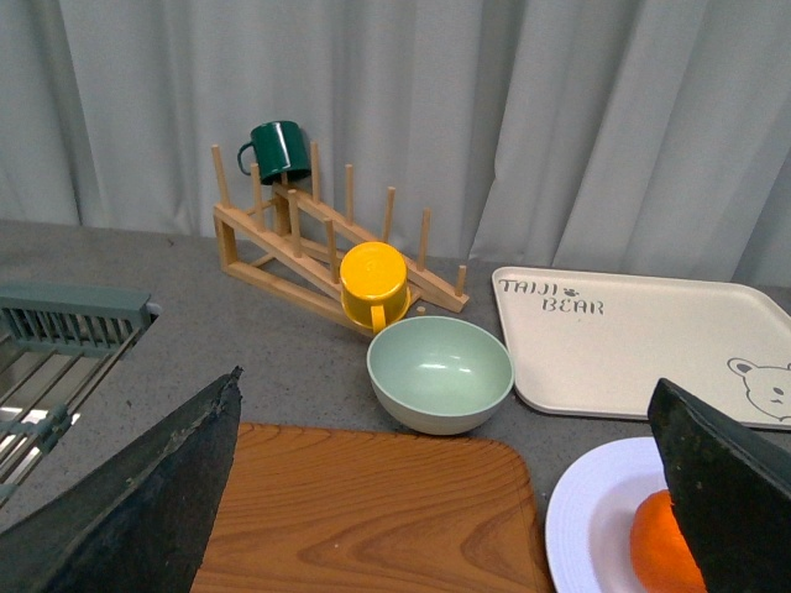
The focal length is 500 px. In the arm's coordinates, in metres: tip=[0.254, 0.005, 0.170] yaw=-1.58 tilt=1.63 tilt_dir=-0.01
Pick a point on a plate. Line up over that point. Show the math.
Plate: at (593, 519)
Going straight down, the gripper lands: below the image
Offset right in the image: about 0.148 m
Offset up in the image: about 0.176 m
Image right, in the arm's axes = (cos(yaw), sin(yaw)) = (cos(-1.58), sin(-1.58)) = (-0.009, -1.000)
Image up, in the arm's axes = (-sin(yaw), cos(yaw)) = (1.000, -0.009)
Move = offset right * image right + offset up * image up = 0.148 * (-0.009, -1.000) + 0.176 * (1.000, -0.009) = (0.175, -0.150) m
Goal = tip + move = (0.254, 0.005) + (0.175, -0.150) = (0.429, -0.145) m
Distance to move = sqrt(0.175^2 + (-0.150)^2) = 0.230 m
Lined up already (within 0.02 m)? 0.230 >= 0.02, so no
